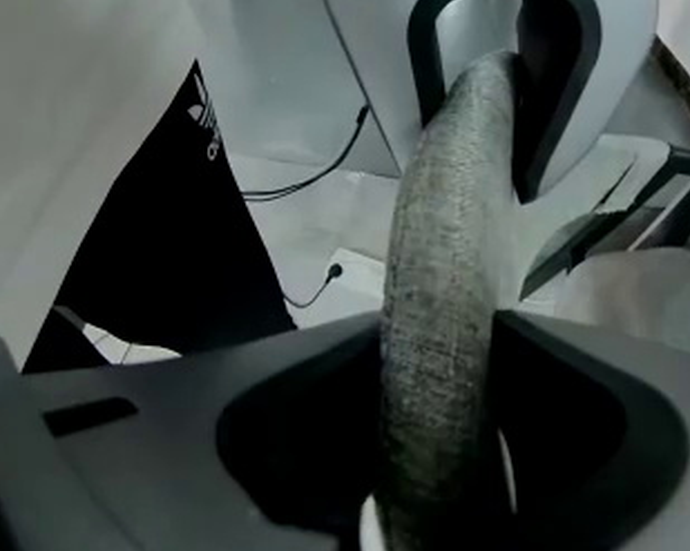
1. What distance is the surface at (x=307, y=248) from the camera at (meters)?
The camera is separated from the surface at (x=307, y=248) by 0.976m.
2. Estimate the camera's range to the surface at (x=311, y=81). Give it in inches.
Relative to the camera, the surface at (x=311, y=81) sits at a depth of 40.8in.
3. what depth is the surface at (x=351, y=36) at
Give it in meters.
The range from the camera to the surface at (x=351, y=36) is 0.078m.
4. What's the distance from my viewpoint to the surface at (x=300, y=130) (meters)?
The depth of the surface at (x=300, y=130) is 1.016m.
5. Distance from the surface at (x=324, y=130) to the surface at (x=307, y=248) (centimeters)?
The distance separating the surface at (x=307, y=248) and the surface at (x=324, y=130) is roughly 36.2cm.
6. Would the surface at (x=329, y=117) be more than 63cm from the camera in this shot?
Yes
